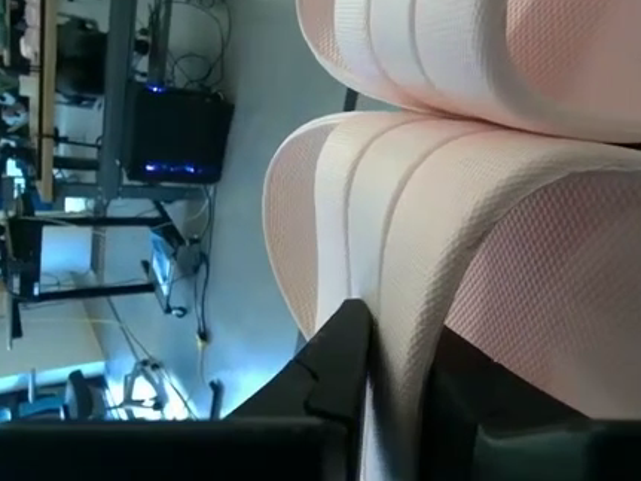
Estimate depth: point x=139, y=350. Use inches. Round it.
Roughly 168 in from the viewpoint.
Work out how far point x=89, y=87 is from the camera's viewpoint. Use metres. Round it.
The camera is 2.77 m from point x=89, y=87.
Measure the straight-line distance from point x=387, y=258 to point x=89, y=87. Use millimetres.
roughly 3106 mm
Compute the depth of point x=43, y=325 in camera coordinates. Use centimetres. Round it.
Approximately 457 cm.
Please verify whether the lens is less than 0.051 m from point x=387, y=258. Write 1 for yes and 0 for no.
0
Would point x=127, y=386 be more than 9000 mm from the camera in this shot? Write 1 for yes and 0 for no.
0
